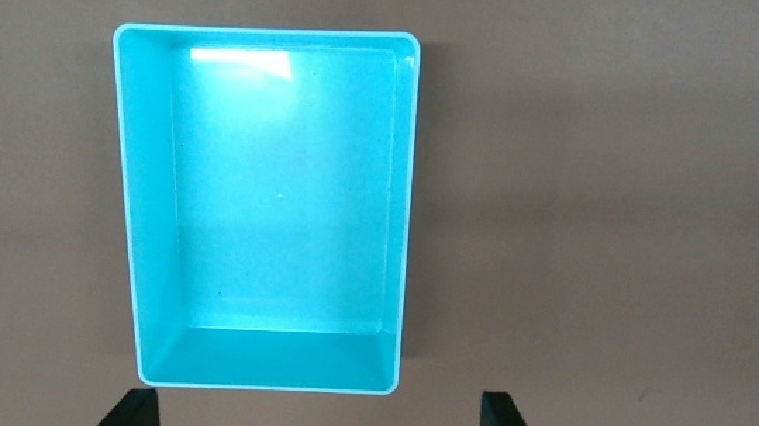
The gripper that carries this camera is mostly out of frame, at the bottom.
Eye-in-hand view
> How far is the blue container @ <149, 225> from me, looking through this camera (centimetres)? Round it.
51 centimetres
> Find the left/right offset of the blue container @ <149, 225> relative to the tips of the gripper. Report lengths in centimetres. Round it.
left 18 centimetres
